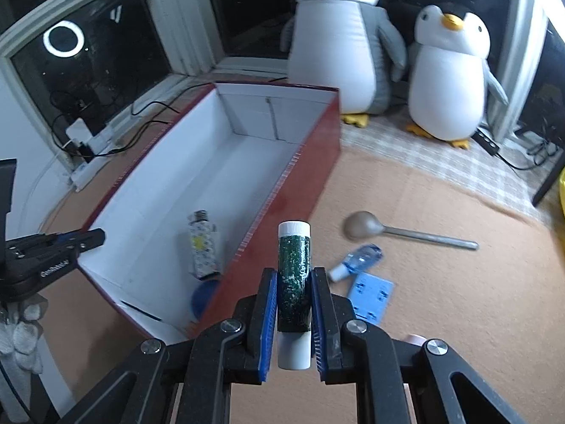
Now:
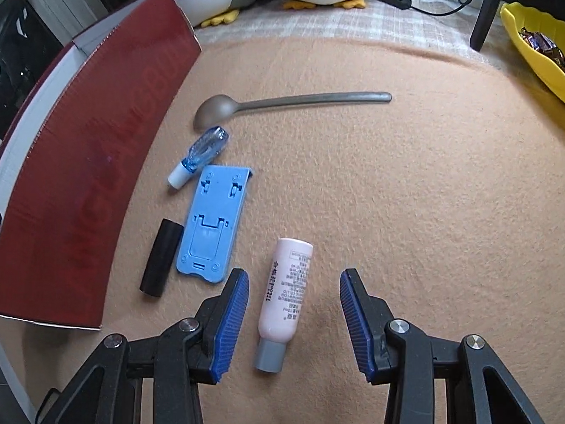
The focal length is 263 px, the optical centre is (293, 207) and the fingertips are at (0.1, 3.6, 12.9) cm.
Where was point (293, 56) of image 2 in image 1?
[418, 191]
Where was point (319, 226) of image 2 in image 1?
[427, 327]
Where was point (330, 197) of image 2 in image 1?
[435, 311]
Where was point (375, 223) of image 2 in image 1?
[456, 330]
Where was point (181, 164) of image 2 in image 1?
[344, 266]
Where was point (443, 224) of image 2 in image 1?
[489, 335]
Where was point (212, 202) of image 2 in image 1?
[364, 300]
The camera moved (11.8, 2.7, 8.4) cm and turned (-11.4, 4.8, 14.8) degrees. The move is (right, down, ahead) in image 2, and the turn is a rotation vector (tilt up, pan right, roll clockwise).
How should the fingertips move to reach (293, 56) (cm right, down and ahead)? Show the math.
In image 1: (418, 191)
Lens distortion: too large to triangulate
Estimated depth ≈ 22.6 cm
Right of the camera ≈ 0.0 cm
Down from the camera ≈ -14.8 cm
Offset = (right, down, depth) - fingertips = (0.0, -14.8, 22.6) - (0.1, 3.6, 12.9) = (-0.1, -18.4, 9.7) cm
If I closed now, would that point be between the fingertips? no
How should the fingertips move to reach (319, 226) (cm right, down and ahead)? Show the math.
In image 1: (427, 327)
Lens distortion: too large to triangulate
Estimated depth ≈ 15.8 cm
Right of the camera = (x - centre x) * depth / focal length = (319 - 293) * 15.8 / 263 = 1.6 cm
Down from the camera = (y - centre y) * depth / focal length = (226 - 207) * 15.8 / 263 = 1.1 cm
Offset = (right, down, depth) - fingertips = (1.6, 1.1, 15.8) - (0.1, 3.6, 12.9) = (1.5, -2.5, 2.9) cm
If I closed now, would that point be between the fingertips? no
